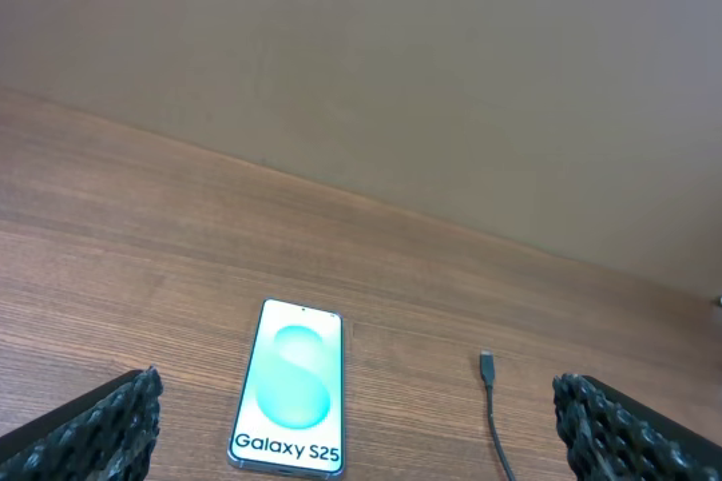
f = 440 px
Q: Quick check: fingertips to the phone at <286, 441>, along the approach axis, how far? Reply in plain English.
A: To be level with the phone at <286, 441>, the gripper must still advance 0.111 metres.
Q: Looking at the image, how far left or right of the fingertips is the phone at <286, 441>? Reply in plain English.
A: With respect to the gripper tips, the lateral displacement of the phone at <286, 441> is 0.047 metres left.
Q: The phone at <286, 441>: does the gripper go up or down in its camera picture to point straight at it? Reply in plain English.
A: For the jaws to point directly at the phone at <286, 441>, the camera frame direction is down.
